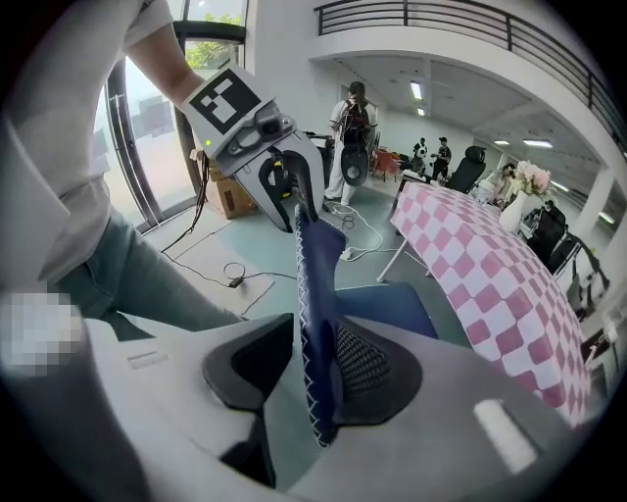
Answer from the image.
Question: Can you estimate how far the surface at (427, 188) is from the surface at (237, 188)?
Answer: 1.74m.

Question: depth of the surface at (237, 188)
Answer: 1.53m.

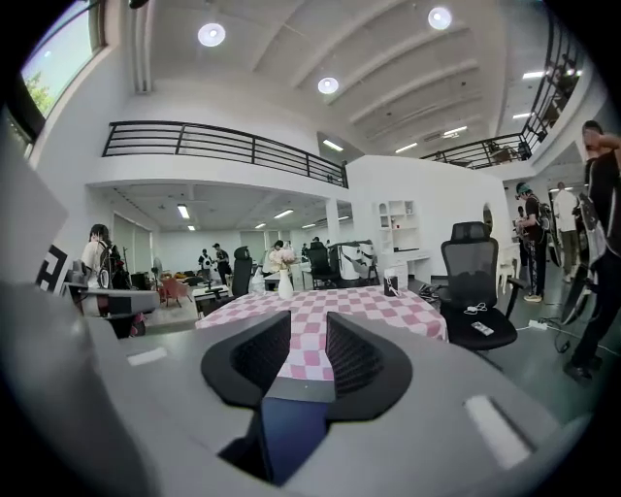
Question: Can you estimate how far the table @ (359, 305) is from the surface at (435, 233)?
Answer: 3.12m.

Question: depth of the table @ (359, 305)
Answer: 0.73m.

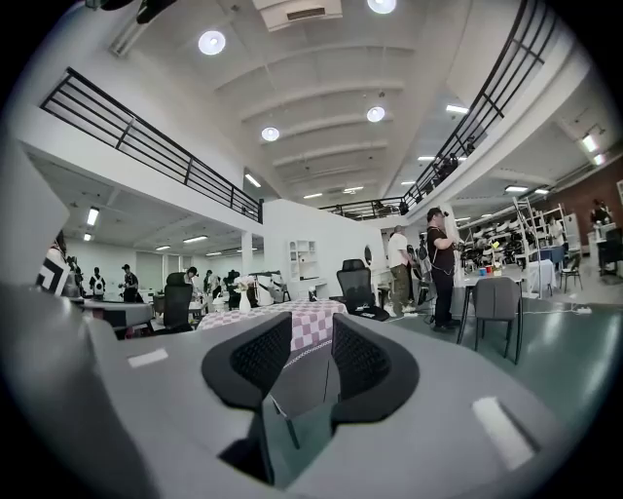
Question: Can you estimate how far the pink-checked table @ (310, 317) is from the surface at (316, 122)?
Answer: 5.83m.

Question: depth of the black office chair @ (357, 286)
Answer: 2.03m.

